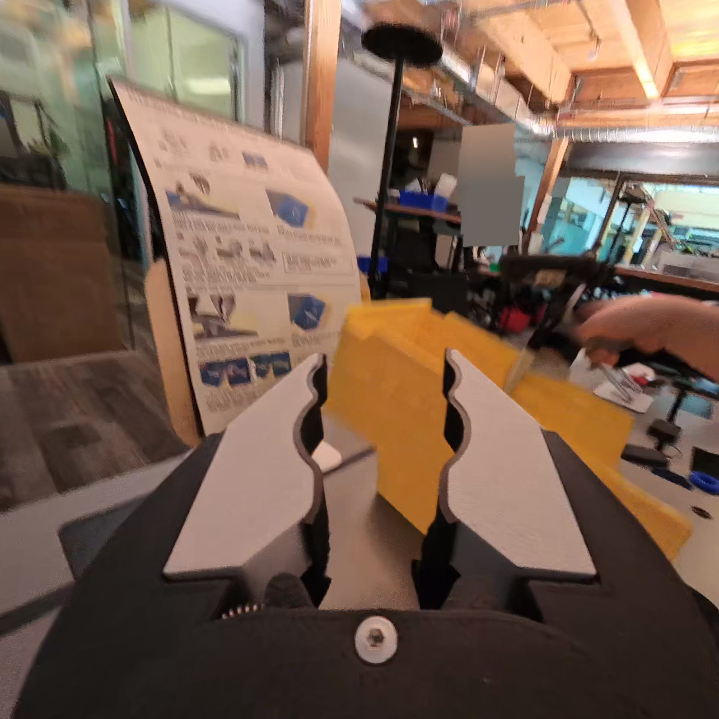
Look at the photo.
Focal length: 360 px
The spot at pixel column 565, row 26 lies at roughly 4.32 metres from the camera.
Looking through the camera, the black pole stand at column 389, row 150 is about 2.04 metres away.
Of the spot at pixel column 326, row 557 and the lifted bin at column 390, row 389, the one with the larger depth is the spot at pixel column 326, row 557.
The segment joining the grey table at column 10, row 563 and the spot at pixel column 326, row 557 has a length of 0.35 metres.
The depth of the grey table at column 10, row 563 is 0.42 metres.
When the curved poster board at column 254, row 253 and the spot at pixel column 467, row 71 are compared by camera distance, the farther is the spot at pixel column 467, row 71.
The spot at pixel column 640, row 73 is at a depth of 4.14 metres.
